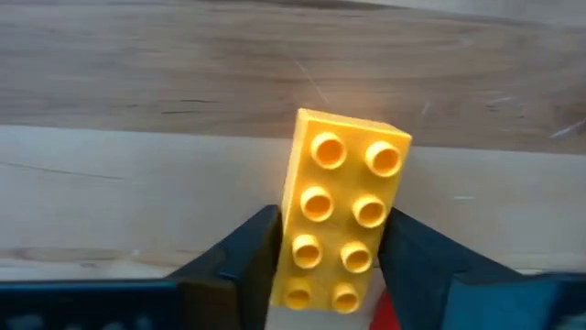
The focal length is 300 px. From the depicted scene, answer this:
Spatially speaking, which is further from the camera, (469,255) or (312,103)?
(312,103)

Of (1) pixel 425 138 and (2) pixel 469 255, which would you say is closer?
(2) pixel 469 255

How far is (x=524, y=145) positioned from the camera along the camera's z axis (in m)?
0.10

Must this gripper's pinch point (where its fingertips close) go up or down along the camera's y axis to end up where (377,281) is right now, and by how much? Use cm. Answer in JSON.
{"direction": "down", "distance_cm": 2.8}

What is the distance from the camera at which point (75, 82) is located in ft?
0.27

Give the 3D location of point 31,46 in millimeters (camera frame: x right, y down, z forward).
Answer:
(-72, -32, 80)

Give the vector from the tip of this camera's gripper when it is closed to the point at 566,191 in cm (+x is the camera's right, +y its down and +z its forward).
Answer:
(9.2, -0.9, 0.3)

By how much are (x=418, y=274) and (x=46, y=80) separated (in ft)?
0.37

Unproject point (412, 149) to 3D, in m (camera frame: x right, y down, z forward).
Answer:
(0.039, -0.005, 0.100)

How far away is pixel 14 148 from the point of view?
3.44 inches

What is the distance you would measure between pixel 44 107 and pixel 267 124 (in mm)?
64

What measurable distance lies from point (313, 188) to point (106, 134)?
0.06m

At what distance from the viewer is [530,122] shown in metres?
0.10

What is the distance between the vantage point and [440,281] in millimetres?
63

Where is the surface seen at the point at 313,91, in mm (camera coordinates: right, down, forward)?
(5, -23, 91)

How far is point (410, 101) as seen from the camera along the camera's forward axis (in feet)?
0.31

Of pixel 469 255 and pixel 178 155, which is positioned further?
pixel 178 155

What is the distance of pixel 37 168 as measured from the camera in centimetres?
9.0

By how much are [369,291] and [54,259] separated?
0.11 meters

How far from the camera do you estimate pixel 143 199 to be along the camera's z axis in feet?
0.32

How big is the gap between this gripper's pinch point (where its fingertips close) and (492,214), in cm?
6.3

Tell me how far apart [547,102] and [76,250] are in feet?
0.55

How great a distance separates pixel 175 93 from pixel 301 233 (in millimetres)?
55

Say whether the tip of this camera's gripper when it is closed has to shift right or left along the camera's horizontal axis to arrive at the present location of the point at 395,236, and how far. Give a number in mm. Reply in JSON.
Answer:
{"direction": "right", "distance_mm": 17}

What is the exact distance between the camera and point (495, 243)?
0.12 m
